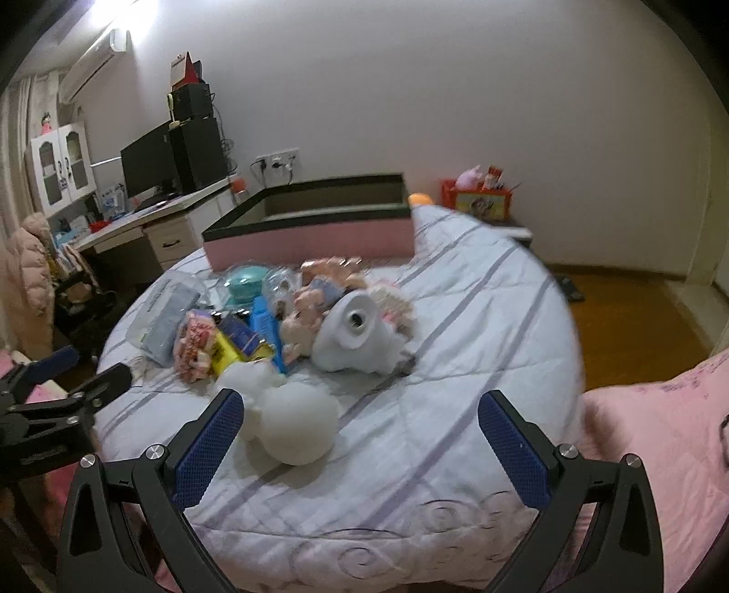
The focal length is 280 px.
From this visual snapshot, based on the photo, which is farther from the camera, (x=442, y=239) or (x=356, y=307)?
(x=442, y=239)

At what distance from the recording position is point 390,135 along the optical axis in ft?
3.829

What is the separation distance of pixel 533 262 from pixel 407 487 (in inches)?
11.02

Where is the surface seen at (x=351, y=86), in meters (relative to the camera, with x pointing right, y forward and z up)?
(-0.032, 1.019, 1.076)

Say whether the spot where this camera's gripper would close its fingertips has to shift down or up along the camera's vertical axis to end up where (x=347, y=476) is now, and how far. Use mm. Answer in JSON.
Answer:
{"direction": "down", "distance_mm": 47}

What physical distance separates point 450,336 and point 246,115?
5.057ft

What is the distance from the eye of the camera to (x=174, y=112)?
854 millimetres

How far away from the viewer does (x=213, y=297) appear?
0.292 metres

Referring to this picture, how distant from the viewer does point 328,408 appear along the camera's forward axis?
5.48 inches

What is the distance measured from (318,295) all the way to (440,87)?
1384 mm

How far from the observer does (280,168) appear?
4.249 ft

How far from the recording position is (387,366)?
175 millimetres

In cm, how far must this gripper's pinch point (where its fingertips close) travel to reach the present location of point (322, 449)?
4.0

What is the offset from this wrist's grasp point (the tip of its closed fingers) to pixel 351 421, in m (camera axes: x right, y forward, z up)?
(-0.005, 0.025, -0.026)

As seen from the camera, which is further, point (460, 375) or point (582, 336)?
point (582, 336)

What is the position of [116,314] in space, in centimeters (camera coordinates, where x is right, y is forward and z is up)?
(-157.3, 132.3, -1.0)

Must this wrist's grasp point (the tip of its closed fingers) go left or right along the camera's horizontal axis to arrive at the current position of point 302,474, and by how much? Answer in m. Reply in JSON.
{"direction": "left", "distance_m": 0.031}

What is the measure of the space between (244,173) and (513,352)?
5.191 ft

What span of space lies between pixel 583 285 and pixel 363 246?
5.731 feet

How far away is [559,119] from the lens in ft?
3.061

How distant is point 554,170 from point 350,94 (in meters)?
1.154

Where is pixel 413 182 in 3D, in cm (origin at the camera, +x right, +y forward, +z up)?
(27.7, 130.5, 66.3)

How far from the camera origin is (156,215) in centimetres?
93.5

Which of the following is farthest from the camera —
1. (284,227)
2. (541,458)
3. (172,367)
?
(284,227)

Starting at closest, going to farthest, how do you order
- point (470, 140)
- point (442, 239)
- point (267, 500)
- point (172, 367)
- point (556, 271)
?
point (267, 500) → point (172, 367) → point (442, 239) → point (470, 140) → point (556, 271)

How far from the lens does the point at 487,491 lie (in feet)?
0.355

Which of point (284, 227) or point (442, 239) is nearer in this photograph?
point (284, 227)
